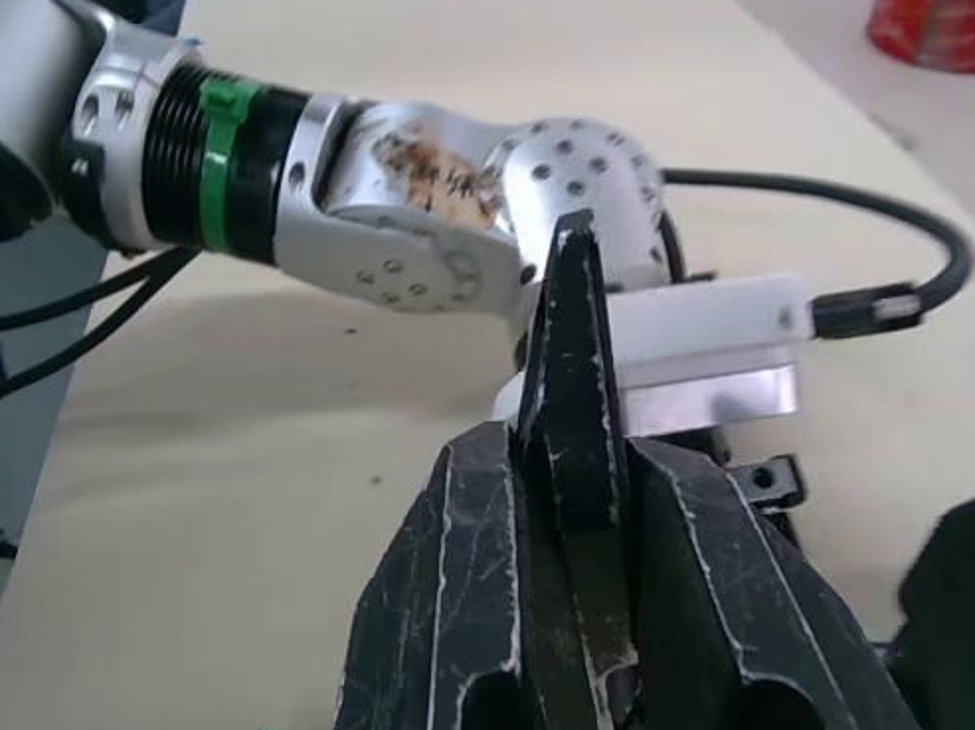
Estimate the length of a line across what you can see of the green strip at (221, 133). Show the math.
Real span ≈ 4.5 cm
Edge pixels: (201, 231), (233, 80)
Span in pixels = √((233 − 201)² + (231 − 80)²) = 154 px
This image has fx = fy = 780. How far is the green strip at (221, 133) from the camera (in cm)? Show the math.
Distance = focal length × real span / span in pixels = 780 × 4.5 / 154 = 22.8 cm
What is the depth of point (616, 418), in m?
0.083
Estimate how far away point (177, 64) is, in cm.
22.8
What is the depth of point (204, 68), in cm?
23.4
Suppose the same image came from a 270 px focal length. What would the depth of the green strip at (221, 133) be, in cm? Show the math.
Distance = focal length × real span / span in pixels = 270 × 4.5 / 154 = 7.9 cm
